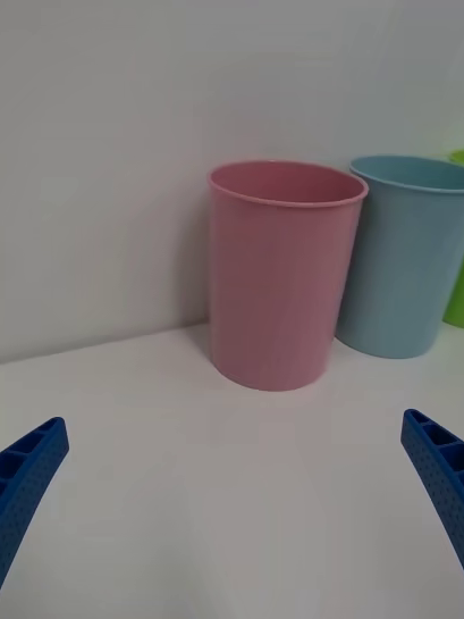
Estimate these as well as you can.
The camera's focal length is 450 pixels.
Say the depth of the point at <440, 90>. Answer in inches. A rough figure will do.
23 in.
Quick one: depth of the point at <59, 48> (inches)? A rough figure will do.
16 in.
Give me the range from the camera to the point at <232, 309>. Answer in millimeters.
477 mm.
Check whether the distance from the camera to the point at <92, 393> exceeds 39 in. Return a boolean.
False
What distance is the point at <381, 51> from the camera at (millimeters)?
528 mm.
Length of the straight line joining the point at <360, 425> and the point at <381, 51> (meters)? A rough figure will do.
0.44 m.
